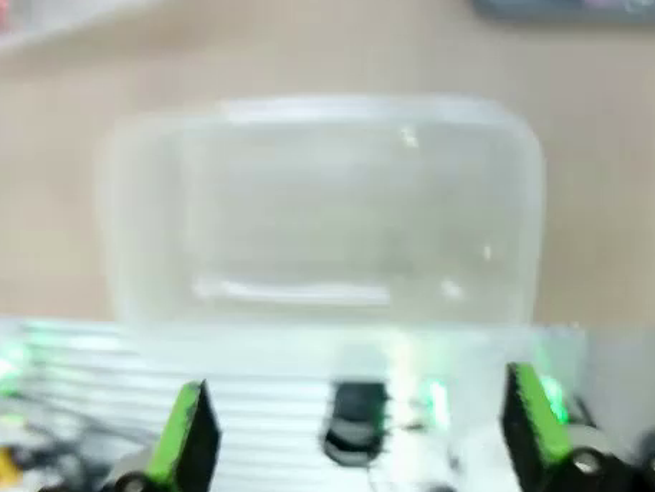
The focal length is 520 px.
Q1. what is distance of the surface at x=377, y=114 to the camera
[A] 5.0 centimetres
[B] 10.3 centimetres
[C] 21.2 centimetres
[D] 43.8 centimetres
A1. [D]

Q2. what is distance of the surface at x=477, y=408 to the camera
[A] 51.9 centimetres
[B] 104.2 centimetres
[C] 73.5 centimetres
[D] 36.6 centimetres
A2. [A]

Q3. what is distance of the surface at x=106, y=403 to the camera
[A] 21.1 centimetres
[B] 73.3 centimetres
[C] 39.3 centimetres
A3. [B]

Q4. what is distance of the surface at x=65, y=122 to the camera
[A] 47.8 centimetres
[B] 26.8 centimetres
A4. [A]

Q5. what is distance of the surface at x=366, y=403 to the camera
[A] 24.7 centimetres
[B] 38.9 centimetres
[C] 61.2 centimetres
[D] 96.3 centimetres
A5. [C]

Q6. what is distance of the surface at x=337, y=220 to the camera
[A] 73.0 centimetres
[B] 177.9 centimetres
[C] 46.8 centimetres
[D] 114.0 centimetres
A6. [C]

